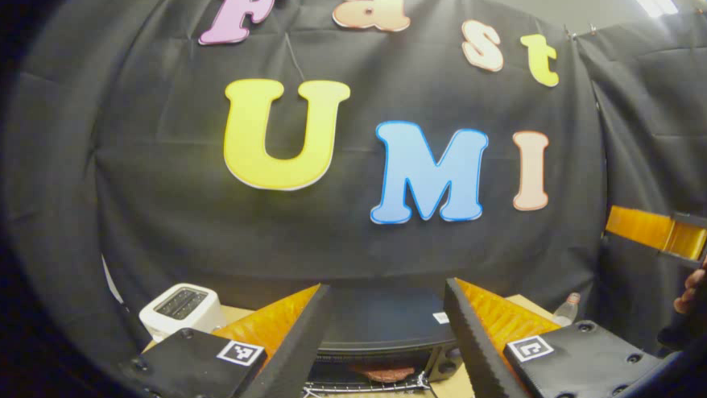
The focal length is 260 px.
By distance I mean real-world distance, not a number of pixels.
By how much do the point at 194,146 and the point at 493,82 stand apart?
96.3cm

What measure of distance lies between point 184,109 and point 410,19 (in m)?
0.779

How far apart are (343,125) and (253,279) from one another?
56.4 cm

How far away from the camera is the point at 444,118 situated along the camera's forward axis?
2.265 ft

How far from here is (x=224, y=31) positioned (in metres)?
0.593

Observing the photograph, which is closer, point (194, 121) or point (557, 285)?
point (194, 121)

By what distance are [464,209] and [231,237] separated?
2.235ft

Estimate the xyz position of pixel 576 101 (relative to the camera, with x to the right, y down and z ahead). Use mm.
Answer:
(908, -428, 681)

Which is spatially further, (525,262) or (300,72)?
(525,262)

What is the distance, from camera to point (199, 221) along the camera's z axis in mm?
643

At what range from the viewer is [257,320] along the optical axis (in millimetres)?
110

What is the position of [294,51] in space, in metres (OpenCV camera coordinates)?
(-0.188, -0.477, 0.625)

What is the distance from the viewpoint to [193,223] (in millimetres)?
642

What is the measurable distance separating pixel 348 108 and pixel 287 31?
35.5 cm

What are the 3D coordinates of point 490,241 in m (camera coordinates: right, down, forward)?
(0.442, 0.169, 0.750)

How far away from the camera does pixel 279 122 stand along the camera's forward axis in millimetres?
650

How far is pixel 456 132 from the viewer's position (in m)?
0.695

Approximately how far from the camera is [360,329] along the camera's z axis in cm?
42.5

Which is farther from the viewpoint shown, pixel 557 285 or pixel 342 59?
pixel 557 285

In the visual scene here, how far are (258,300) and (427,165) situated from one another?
2.241 feet

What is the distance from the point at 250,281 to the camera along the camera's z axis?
68.6 centimetres
